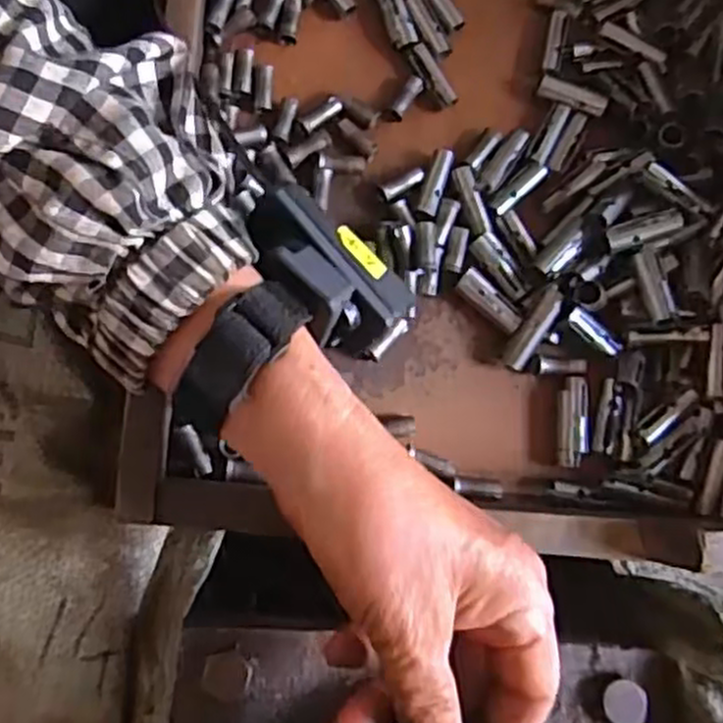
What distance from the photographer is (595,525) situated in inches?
13.79

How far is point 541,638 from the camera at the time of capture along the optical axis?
27.7cm

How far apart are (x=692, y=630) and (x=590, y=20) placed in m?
0.31

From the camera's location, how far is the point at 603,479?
0.40 meters

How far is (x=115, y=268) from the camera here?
0.26 m

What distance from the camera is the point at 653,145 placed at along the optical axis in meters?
0.41

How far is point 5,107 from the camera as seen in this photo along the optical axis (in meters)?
0.24

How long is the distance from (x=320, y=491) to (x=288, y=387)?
1.38 inches

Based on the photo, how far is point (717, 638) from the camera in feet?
1.21

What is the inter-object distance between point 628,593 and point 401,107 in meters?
0.27

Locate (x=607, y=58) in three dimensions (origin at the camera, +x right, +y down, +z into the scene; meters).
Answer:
(0.129, -0.166, 0.426)

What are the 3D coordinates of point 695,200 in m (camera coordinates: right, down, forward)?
(0.162, -0.083, 0.407)

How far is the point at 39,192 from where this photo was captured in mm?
255

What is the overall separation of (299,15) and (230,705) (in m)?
0.33

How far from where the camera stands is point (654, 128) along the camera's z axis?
40.9 cm

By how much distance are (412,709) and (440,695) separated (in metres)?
0.01

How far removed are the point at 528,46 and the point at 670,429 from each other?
0.21m

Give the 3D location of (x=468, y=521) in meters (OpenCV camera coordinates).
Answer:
(0.033, 0.051, 0.272)
